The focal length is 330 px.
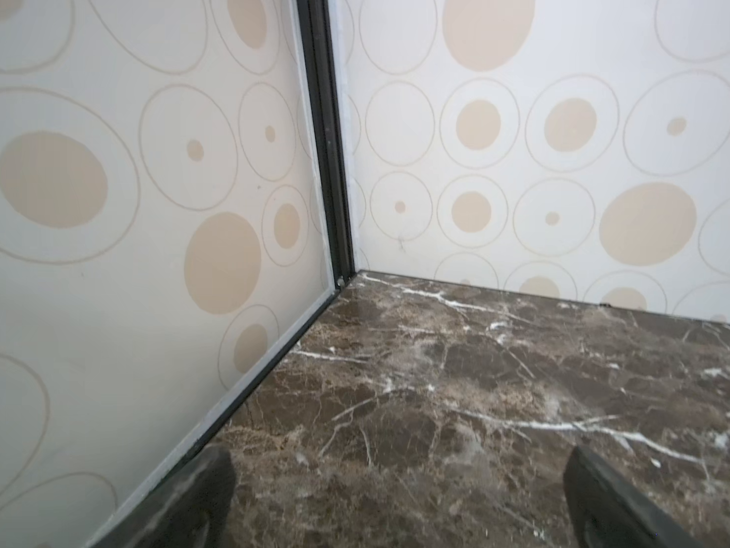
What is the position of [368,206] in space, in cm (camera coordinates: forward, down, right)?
(55.0, -10.4, 0.9)

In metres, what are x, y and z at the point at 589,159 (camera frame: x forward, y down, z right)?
(0.394, -0.135, 0.286)

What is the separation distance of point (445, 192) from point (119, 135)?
375 millimetres

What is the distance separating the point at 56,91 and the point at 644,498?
35.1 cm

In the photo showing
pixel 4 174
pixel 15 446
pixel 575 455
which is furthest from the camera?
pixel 15 446

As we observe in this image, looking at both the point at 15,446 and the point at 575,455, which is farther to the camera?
the point at 15,446

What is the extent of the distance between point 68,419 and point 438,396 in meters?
0.295

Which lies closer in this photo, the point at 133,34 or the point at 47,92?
the point at 47,92

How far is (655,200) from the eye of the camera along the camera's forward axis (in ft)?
1.246

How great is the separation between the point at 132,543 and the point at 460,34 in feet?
1.607

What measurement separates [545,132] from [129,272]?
1.536ft

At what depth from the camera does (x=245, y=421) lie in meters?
0.322

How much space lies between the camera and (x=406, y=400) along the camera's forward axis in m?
0.320

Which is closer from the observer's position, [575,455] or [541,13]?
[575,455]

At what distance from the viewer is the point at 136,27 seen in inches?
10.96

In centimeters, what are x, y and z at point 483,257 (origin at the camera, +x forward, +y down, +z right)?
(50.2, -2.4, 18.8)

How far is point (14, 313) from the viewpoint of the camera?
0.237m

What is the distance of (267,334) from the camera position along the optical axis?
0.462 meters

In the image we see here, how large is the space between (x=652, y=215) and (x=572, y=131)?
0.146 m

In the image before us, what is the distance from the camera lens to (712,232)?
0.367 metres

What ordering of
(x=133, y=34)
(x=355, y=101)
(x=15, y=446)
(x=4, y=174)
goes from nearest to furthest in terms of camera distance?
(x=4, y=174) → (x=15, y=446) → (x=133, y=34) → (x=355, y=101)

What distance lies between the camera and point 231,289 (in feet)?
1.302

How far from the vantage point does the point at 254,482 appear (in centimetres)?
27.1
